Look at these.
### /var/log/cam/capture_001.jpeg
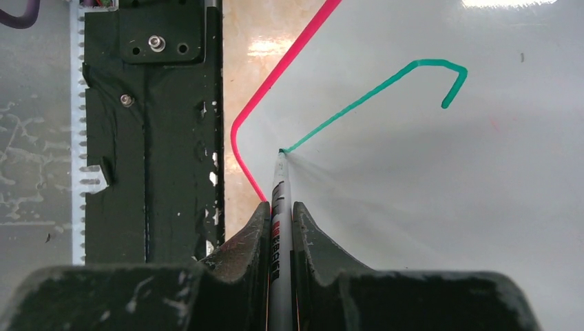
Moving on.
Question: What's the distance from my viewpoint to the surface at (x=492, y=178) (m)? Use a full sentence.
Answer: The range from the camera to the surface at (x=492, y=178) is 0.115 metres.

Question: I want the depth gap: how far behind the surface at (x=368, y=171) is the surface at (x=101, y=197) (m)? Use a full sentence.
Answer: Subtracting the depth of the surface at (x=368, y=171) from that of the surface at (x=101, y=197) gives 0.099 metres.

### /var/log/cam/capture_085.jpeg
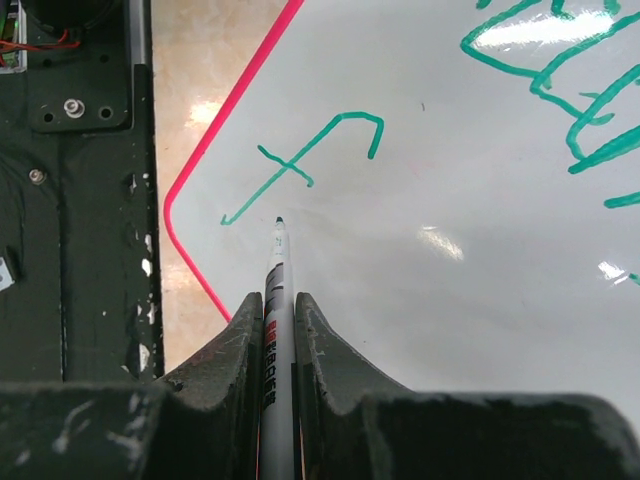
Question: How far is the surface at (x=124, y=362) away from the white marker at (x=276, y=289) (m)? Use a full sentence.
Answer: The white marker at (x=276, y=289) lies at a distance from the surface at (x=124, y=362) of about 0.199 metres.

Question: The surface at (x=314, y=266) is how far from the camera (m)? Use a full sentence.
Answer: The estimated depth of the surface at (x=314, y=266) from the camera is 0.214 metres.

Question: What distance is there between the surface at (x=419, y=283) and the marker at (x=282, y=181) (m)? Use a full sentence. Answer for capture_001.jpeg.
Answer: Measured point to point, the surface at (x=419, y=283) and the marker at (x=282, y=181) are 0.123 metres apart.

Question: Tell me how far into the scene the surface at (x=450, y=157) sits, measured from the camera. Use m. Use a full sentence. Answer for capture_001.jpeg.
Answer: The photo places the surface at (x=450, y=157) at a depth of 0.122 metres.

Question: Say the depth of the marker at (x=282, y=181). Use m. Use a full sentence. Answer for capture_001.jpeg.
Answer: In camera coordinates, the marker at (x=282, y=181) has a depth of 0.154 metres.

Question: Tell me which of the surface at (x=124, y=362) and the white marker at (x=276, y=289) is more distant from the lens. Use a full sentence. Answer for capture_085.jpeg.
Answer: Ranking the surface at (x=124, y=362) and the white marker at (x=276, y=289) by depth, the farther comes out as the surface at (x=124, y=362).

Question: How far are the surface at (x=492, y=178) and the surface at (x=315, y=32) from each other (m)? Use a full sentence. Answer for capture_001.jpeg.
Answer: Measured point to point, the surface at (x=492, y=178) and the surface at (x=315, y=32) are 0.100 metres apart.

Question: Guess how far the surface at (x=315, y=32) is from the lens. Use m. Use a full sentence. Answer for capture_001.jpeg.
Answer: The distance from the camera to the surface at (x=315, y=32) is 0.144 metres.

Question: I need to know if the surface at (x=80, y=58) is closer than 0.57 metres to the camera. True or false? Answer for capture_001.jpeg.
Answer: true

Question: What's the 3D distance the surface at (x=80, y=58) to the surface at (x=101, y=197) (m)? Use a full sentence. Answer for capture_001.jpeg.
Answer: The real-world distance between the surface at (x=80, y=58) and the surface at (x=101, y=197) is approximately 0.122 metres.

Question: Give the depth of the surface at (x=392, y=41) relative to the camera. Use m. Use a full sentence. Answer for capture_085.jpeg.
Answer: Relative to the camera, the surface at (x=392, y=41) sits at a depth of 0.156 metres.

